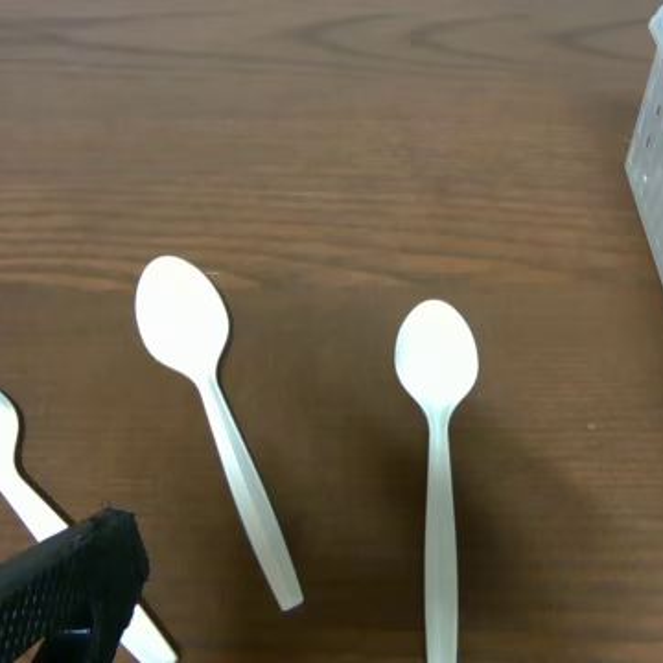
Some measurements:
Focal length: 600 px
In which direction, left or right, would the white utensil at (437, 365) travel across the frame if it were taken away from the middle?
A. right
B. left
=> A. right
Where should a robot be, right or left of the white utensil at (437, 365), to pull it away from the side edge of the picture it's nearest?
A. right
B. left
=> B. left
